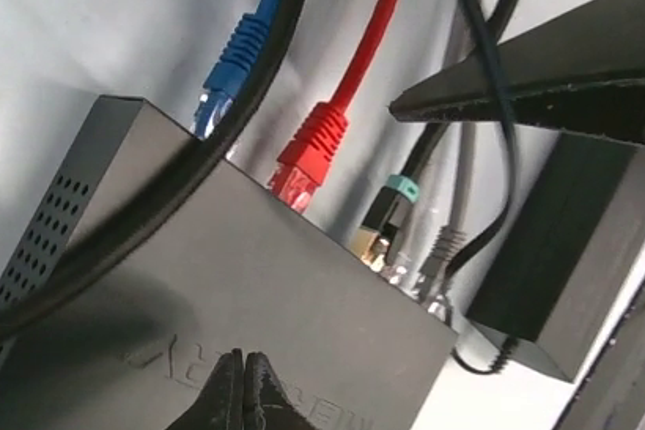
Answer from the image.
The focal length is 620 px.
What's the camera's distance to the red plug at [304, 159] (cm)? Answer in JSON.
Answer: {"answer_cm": 18}
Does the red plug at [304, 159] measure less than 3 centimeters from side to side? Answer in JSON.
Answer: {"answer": true}
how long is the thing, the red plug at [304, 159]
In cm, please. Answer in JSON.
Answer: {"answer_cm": 3}
